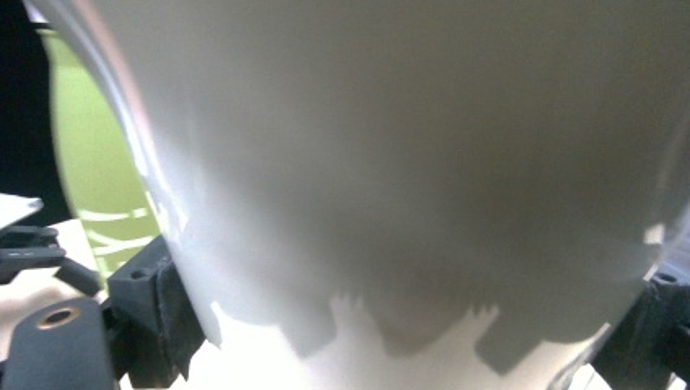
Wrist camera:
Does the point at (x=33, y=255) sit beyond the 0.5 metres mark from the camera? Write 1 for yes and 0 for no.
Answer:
0
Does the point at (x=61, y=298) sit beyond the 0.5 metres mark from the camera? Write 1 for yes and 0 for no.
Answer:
0
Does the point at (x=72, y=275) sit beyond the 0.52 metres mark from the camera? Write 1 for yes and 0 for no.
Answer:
0
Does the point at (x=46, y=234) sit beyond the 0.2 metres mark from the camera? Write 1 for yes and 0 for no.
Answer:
1
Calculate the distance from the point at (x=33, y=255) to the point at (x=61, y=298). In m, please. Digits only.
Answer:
0.050
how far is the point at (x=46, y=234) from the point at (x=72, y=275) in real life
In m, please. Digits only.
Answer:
0.043
